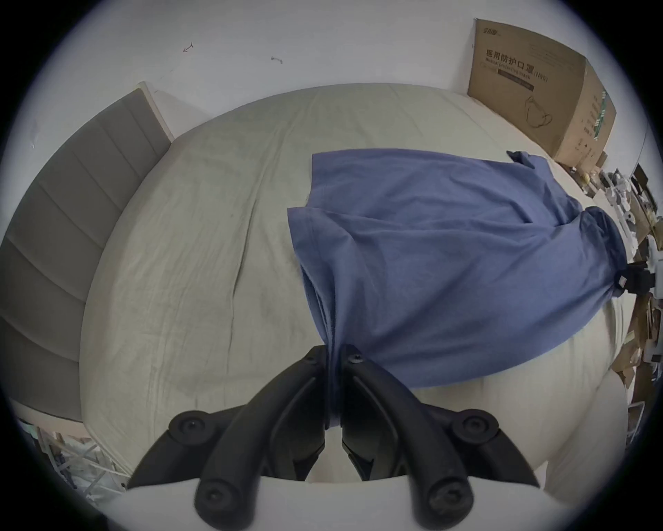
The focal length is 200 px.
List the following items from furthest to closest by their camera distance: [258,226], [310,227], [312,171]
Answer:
1. [312,171]
2. [258,226]
3. [310,227]

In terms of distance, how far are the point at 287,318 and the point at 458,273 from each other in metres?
0.170

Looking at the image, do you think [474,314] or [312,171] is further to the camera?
[312,171]

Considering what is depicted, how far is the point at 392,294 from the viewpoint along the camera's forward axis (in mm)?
166

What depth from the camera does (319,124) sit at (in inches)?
14.20

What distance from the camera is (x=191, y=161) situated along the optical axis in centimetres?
38.4

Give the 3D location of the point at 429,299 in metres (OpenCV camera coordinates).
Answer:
(0.086, 0.029, 0.159)

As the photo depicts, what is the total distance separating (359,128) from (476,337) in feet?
1.325

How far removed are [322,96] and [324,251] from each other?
2.098 feet

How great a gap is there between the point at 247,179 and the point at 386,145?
24.4 cm

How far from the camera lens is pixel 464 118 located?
37.5cm

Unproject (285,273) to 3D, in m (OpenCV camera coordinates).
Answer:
(-0.047, 0.008, 0.197)

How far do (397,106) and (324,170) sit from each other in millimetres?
378

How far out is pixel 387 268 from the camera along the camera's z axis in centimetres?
18.0

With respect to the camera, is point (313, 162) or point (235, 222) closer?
point (235, 222)

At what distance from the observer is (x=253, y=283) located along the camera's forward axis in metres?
0.197

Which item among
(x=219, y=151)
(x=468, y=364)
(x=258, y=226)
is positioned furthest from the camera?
(x=219, y=151)

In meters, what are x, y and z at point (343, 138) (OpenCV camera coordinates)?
(0.021, -0.237, 0.315)

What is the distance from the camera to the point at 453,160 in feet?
0.841

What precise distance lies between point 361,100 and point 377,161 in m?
0.370

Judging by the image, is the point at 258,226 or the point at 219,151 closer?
the point at 258,226

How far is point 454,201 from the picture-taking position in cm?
21.2

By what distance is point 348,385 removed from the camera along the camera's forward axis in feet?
0.261
